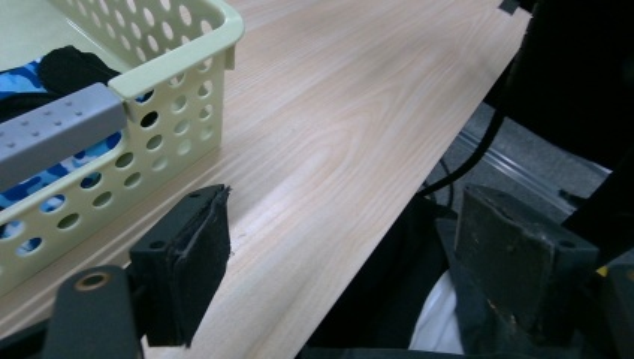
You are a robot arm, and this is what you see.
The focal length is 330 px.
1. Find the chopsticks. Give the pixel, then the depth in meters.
Chopsticks not found
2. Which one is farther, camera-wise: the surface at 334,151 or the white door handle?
Can't see any white door handle
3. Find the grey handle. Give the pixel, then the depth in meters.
45,135, 0.089 metres
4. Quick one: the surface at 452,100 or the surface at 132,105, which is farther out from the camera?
The surface at 452,100
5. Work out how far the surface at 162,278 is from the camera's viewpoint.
About 0.063 metres
